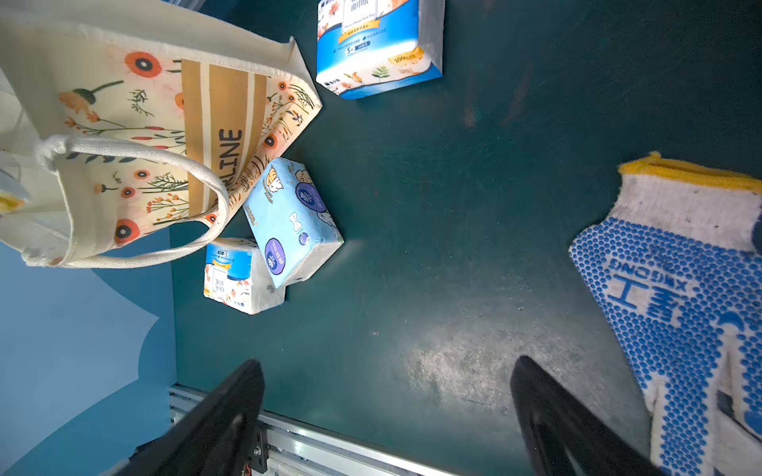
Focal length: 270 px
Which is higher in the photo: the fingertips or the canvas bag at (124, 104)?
the canvas bag at (124, 104)

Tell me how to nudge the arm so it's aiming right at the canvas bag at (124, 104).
258mm to the left, 71mm up

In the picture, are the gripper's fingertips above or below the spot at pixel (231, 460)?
above

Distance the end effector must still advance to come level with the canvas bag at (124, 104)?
224mm

